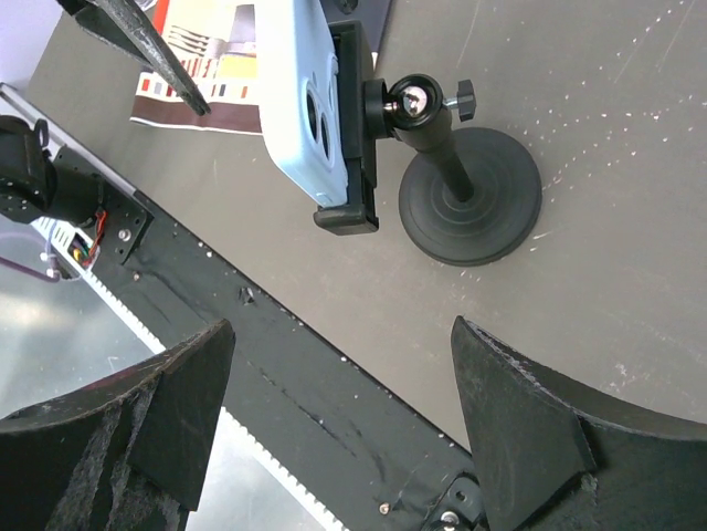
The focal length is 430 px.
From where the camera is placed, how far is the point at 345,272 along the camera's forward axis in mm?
393

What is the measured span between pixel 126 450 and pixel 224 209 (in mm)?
403

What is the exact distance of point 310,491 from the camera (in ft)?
1.233

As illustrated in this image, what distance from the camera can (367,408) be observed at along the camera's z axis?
36.8 centimetres

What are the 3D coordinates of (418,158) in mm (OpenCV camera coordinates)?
(55, -94, 368)

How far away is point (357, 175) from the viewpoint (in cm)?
18.9

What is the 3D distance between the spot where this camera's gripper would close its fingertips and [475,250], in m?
0.217

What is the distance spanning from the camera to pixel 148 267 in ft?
1.591

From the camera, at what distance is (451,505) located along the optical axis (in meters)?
0.327

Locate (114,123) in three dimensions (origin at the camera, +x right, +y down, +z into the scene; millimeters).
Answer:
(-303, -184, 543)

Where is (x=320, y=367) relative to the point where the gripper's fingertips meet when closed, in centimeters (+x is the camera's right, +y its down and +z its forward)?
(-2.5, 6.8, 24.0)

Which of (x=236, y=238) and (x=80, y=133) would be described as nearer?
(x=236, y=238)

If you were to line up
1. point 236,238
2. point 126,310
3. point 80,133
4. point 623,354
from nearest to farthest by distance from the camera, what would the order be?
point 623,354 → point 236,238 → point 126,310 → point 80,133

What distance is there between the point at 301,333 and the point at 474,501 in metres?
0.197

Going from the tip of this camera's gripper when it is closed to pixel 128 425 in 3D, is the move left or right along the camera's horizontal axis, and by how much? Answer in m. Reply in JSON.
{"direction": "left", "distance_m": 0.037}

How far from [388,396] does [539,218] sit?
188 millimetres

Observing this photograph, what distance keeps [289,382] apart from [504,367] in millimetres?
323

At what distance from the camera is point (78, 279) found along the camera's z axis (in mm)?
531

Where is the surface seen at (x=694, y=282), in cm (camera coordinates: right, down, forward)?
(23.1, 0.9, 28.9)

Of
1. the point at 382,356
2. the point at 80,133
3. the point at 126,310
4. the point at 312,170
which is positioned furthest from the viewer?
the point at 80,133

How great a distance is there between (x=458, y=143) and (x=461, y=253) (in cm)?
9.2

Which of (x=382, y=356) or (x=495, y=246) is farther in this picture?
(x=382, y=356)

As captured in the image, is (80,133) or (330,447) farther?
(80,133)

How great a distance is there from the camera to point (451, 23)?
0.379m

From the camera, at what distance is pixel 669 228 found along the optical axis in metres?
0.298

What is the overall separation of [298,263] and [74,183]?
288mm

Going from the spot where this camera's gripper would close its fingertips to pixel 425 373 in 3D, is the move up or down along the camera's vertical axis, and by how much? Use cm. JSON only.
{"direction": "down", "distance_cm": 6.5}
